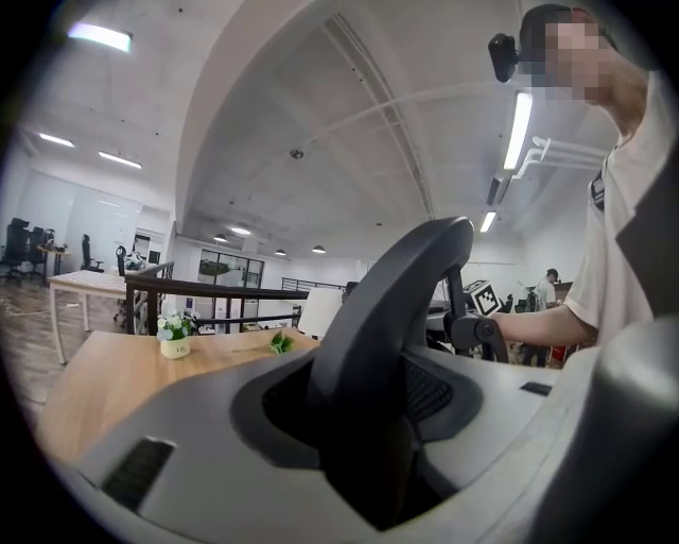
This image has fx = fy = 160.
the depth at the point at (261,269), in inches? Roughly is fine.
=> roughly 241in
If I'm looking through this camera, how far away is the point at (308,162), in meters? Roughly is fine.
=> roughly 2.89m
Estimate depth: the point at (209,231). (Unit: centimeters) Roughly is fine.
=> roughly 513cm
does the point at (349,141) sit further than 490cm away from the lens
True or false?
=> false
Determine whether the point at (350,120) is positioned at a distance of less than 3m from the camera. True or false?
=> true
